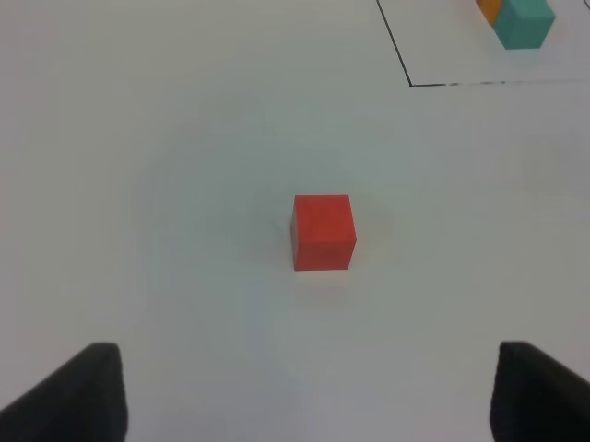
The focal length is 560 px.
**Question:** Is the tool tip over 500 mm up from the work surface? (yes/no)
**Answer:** No

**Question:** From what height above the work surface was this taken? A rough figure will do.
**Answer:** Roughly 338 mm

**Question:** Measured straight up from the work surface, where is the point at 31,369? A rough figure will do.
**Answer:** Roughly 0 mm

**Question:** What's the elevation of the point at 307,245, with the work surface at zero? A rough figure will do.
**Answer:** Roughly 33 mm

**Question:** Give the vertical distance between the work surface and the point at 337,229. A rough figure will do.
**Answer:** Roughly 39 mm

